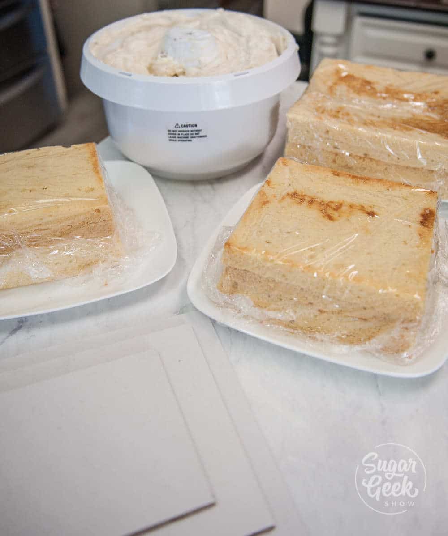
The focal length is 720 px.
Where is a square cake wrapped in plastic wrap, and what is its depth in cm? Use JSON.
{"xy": [331, 257], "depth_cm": 71.2}
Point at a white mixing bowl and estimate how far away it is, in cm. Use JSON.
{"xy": [193, 112], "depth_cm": 84.0}
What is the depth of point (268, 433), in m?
0.681
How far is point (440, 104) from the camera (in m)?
0.921
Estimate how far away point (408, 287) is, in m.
0.684
